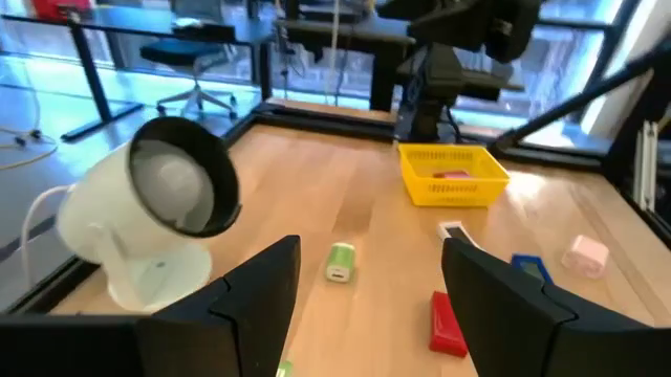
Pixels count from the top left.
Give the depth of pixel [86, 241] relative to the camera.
29.2 centimeters

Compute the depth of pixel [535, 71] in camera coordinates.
311.4 centimeters

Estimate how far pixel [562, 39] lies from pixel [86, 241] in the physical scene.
370.2 centimeters

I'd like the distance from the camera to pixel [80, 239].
29.6 centimeters

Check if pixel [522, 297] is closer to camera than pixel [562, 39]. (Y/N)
Y

